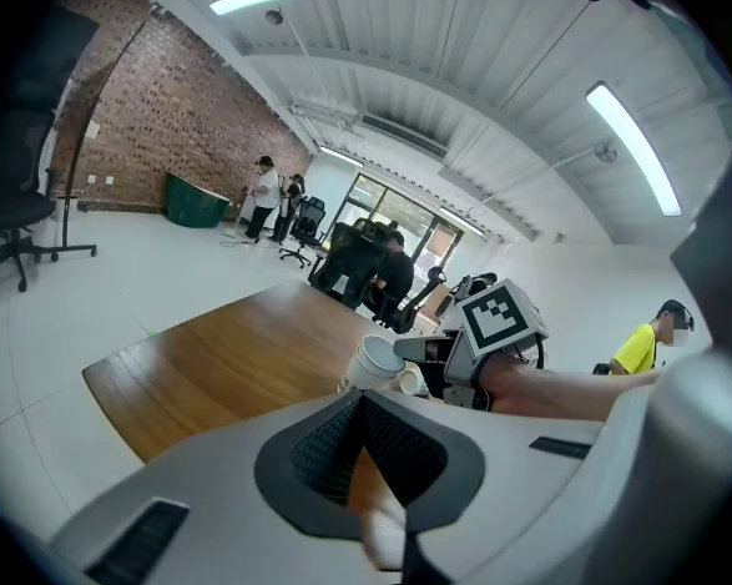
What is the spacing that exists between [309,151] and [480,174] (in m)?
4.396

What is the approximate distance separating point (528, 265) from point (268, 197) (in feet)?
16.441

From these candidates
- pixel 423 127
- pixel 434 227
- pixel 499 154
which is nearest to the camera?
pixel 499 154

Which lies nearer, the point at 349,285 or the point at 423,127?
the point at 349,285

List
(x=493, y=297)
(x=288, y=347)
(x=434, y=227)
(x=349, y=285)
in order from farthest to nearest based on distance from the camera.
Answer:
(x=434, y=227) → (x=349, y=285) → (x=288, y=347) → (x=493, y=297)

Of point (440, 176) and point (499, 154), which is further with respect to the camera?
point (440, 176)

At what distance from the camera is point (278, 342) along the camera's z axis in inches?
12.61

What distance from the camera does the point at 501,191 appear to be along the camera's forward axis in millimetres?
2656

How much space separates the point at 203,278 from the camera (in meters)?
1.463

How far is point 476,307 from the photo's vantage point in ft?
0.569

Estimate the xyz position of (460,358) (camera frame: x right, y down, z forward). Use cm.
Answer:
(9.4, 6.6, 17.0)

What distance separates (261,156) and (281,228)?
164.7cm

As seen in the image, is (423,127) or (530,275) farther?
(530,275)

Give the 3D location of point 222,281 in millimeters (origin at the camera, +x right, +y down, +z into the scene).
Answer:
(-1430, -111, 1614)

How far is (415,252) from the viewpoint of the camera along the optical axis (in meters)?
4.737

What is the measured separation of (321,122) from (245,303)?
431.9 centimetres

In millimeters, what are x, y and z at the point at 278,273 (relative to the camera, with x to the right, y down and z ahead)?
(-1227, -263, 2502)

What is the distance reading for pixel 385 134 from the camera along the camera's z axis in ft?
7.890

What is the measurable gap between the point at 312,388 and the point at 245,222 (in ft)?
14.449

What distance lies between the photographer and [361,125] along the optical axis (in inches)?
94.91

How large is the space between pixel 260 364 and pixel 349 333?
0.879ft

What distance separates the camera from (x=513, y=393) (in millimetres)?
132

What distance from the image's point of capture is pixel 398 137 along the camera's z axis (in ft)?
7.808
